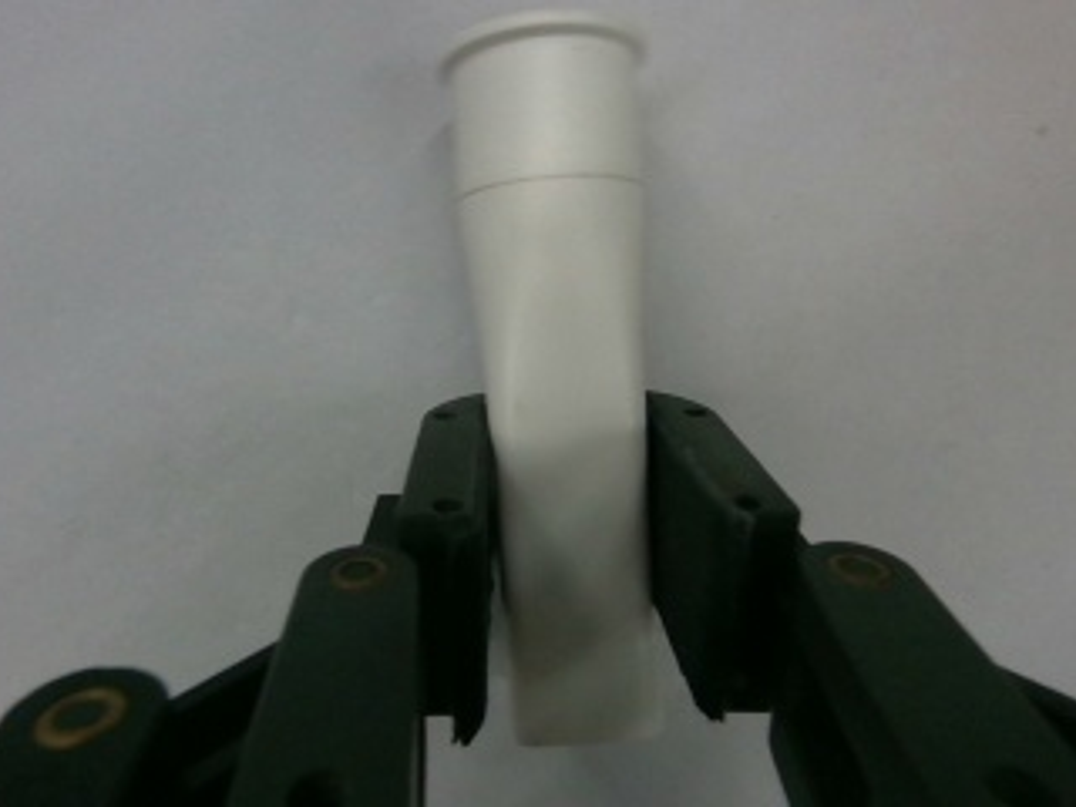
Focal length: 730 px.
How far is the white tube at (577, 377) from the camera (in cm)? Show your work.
Actual size ≈ 1.8 cm
Edges: (485, 380), (643, 375)
Size in the image = sqrt((643 - 485)^2 + (380 - 375)^2) = 158 px
Distance from the camera = focal length * actual size / size in the image = 730 * 1.8 / 158 = 8.3 cm
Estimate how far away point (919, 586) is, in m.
0.063
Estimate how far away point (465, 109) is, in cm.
8.1
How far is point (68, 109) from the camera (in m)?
0.111
